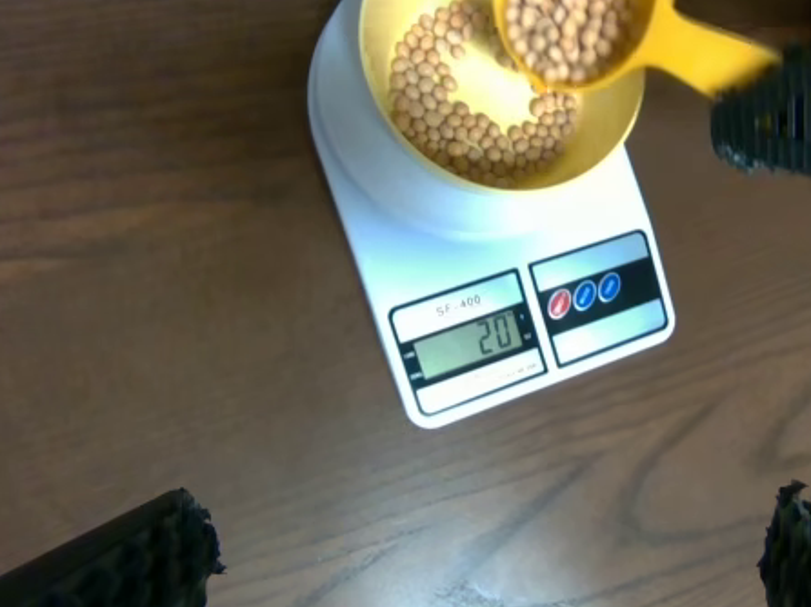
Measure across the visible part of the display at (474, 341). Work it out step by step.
Physical size ≈ 5.0 cm
Edge pixels: (420, 361), (516, 327)
Size in pixels = √((516 − 420)² + (361 − 327)²) = 102 px
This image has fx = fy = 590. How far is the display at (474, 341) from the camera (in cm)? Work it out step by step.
Distance = focal length × physical size / size in pixels = 590 × 5.0 / 102 = 28.9 cm
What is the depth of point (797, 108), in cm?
17.6
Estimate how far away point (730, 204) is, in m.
0.350
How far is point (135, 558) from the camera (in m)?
0.078
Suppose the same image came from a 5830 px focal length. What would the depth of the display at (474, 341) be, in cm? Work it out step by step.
Distance = focal length × physical size / size in pixels = 5830 × 5.0 / 102 = 285.8 cm
